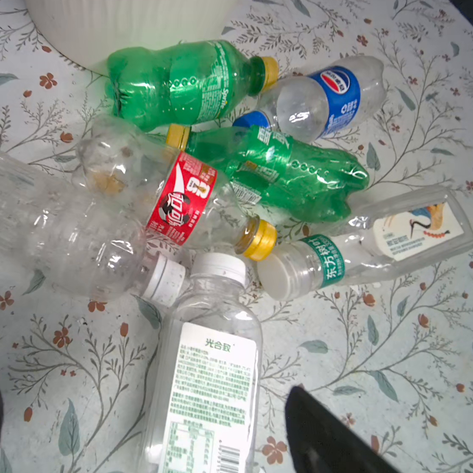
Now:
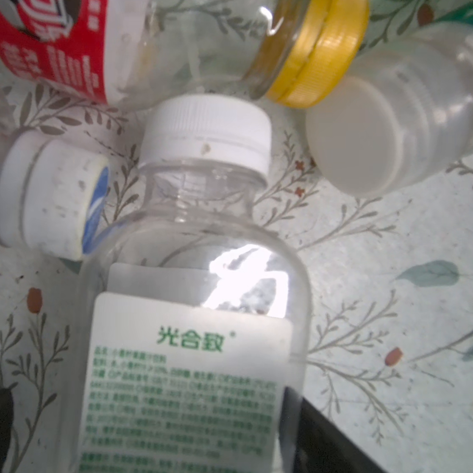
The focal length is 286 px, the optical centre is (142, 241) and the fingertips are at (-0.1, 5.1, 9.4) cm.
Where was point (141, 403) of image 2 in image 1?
[197, 372]
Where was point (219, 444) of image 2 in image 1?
[228, 394]
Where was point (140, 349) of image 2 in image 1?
[198, 347]
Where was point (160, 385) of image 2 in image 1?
[205, 365]
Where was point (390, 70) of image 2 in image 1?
[284, 254]
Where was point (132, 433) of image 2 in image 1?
[193, 386]
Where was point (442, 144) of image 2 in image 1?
[302, 283]
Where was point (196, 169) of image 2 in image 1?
[218, 279]
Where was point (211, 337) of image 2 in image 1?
[226, 345]
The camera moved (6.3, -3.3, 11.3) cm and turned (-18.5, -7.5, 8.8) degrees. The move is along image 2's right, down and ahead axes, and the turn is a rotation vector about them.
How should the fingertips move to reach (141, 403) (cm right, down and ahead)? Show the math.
Same point in image 1: (197, 372)
Lens distortion: small, but non-square pixels can throw off triangulation
Depth ~ 7.6 cm
Right of the camera ~ 0.0 cm
Down from the camera ~ 4.0 cm
Offset = (right, down, depth) - fingertips = (0.0, 4.0, 7.6) - (-0.1, 5.1, 9.4) = (0.1, -1.1, -1.8) cm
Between the fingers? maybe
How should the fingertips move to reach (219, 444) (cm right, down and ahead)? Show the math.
Same point in image 1: (228, 394)
Lens distortion: small
Without the rotation = (228, 394) rotated by (18.5, 7.5, -8.8) degrees = (274, 278)
Parallax in y = 278 - 444 = -166 px
Pixels from centre = 278 - 241 = 37 px
Depth = (focal length * move down - pixels from centre * move ahead) / parallax = (286 * (-3.3) - 37 * 11.3) / (-166) = (-943.8 - 418.1) / (-166) = -1361.9 / (-166) = 8.2 cm
Right of the camera ~ 2.2 cm
Down from the camera ~ 5.4 cm
Offset = (right, down, depth) - fingertips = (2.2, 5.4, 8.2) - (-0.1, 5.1, 9.4) = (2.3, 0.3, -1.2) cm
Between the fingers? maybe
